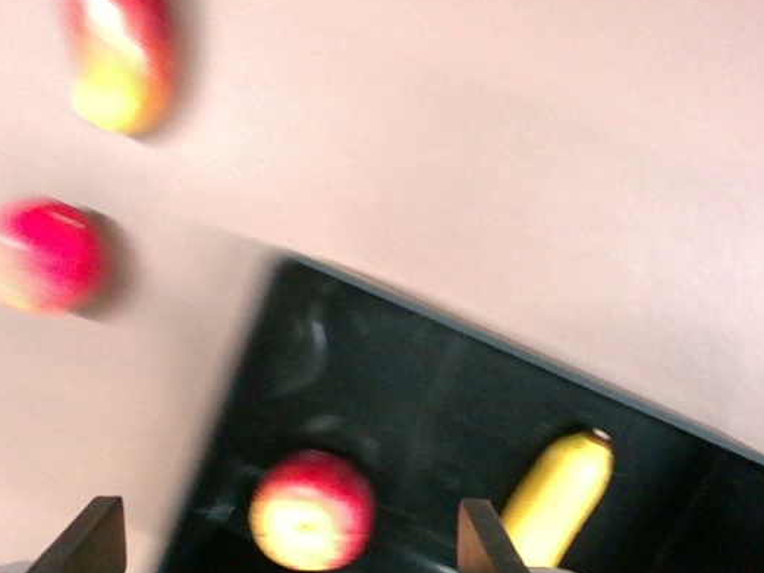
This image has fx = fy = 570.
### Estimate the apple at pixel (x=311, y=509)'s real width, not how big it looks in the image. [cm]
8.0 centimeters

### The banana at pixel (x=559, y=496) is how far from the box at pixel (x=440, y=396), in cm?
9.6 centimeters

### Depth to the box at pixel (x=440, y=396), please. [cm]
39.3 centimeters

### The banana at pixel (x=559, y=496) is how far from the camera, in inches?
13.9 inches

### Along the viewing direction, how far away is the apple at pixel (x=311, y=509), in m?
0.355 meters

